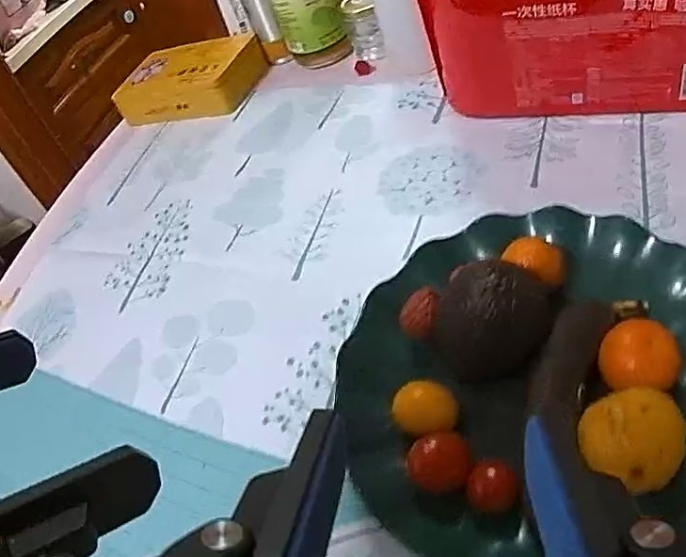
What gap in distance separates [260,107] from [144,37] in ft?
3.945

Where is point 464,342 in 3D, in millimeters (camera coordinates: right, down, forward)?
(63, 34, 297)

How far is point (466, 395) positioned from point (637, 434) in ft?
0.357

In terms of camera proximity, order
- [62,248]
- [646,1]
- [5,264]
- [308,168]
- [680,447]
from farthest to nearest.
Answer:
[5,264]
[62,248]
[308,168]
[646,1]
[680,447]

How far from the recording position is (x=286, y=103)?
0.588 meters

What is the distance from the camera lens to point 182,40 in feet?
5.529

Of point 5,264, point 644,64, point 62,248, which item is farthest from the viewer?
point 5,264

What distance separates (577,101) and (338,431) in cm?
40.7

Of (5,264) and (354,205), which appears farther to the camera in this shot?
(5,264)

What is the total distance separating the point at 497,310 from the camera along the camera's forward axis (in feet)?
0.942

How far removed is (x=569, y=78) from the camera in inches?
16.04

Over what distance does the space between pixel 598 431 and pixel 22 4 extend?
1.560m

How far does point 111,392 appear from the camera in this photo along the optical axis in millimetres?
419

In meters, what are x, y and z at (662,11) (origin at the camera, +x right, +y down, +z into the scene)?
(0.221, -0.193, 0.331)

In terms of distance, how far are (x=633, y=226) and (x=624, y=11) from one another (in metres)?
0.160

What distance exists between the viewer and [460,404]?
0.318 m

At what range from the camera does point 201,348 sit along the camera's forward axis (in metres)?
0.416

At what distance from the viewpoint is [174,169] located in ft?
1.898

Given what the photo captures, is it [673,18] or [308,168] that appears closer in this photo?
[673,18]

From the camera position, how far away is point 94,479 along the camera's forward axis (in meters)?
0.112

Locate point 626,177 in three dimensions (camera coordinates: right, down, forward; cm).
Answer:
(20.9, -7.6, 38.6)

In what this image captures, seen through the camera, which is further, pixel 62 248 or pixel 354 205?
pixel 62 248

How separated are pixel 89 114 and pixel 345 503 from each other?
4.652 ft
